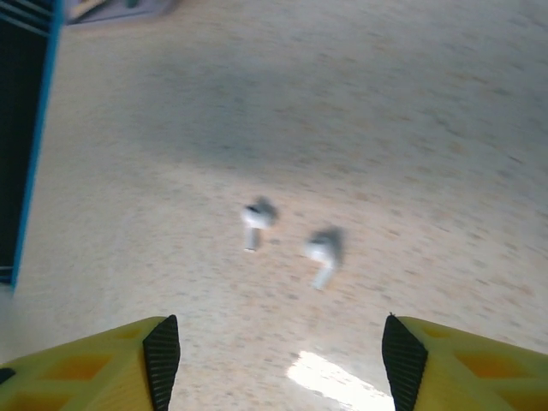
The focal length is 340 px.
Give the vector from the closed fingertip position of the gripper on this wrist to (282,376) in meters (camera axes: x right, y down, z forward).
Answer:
(0.004, 0.075, 0.125)

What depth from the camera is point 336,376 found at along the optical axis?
0.638 ft

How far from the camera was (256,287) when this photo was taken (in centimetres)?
23.8

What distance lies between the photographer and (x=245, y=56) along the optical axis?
0.266 metres

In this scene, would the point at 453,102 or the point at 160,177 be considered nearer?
the point at 453,102

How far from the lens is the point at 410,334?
0.249 feet

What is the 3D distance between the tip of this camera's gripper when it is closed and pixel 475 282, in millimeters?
112

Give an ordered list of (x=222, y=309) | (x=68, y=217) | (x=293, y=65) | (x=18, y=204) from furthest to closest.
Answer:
(x=18, y=204) > (x=68, y=217) > (x=222, y=309) > (x=293, y=65)

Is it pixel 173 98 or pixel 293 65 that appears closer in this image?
pixel 293 65

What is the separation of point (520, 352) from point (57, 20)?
2.525ft

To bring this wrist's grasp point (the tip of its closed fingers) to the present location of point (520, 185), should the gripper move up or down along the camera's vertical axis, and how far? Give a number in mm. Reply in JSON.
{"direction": "up", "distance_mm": 45}

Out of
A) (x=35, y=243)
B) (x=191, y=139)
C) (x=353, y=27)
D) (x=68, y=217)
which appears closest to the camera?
(x=353, y=27)

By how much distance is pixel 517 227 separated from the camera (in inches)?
5.82

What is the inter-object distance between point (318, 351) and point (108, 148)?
0.340 metres

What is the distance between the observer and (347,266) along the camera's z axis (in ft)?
0.645

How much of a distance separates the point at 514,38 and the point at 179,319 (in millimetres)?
293

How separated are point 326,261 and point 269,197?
67 mm

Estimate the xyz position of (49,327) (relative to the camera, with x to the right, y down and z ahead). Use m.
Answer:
(-0.317, 0.167, 0.466)

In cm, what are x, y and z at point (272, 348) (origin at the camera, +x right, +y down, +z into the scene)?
(-0.2, 9.4, 22.4)

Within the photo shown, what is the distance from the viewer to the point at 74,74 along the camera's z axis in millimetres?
486

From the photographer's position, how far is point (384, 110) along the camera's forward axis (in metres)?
0.191

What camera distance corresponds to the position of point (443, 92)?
17.2cm

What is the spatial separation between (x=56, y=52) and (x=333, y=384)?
63.6cm

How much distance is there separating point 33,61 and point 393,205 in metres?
0.690

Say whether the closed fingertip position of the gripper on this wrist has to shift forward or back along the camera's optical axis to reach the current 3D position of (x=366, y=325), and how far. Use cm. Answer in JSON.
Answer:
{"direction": "forward", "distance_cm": 9.3}

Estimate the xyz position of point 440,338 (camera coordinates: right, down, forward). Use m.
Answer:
(0.037, 0.029, 0.074)

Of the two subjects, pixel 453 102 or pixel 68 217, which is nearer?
pixel 453 102
